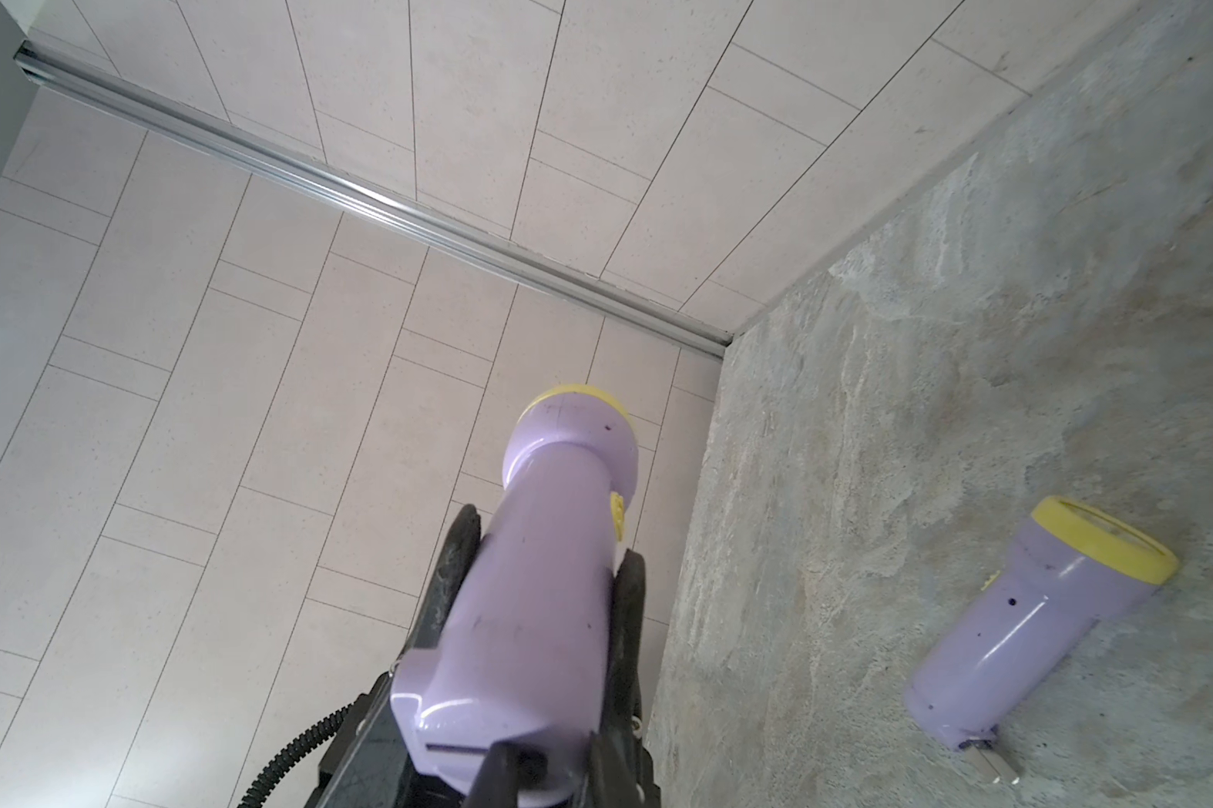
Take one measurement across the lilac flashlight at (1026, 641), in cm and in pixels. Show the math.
True size ≈ 12.7 cm
Endpoints: (946, 746), (1119, 521)
Size in pixels = √((1119 - 946)² + (746 - 521)²) = 284 px
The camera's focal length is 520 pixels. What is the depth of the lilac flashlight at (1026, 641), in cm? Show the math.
Distance = focal length · true size / size in pixels = 520 · 12.7 / 284 = 23.3 cm
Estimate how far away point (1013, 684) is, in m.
0.246
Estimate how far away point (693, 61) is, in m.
0.416
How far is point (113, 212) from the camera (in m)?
0.649
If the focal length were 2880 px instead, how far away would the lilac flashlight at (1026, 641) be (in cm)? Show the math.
Distance = focal length · true size / size in pixels = 2880 · 12.7 / 284 = 128.8 cm
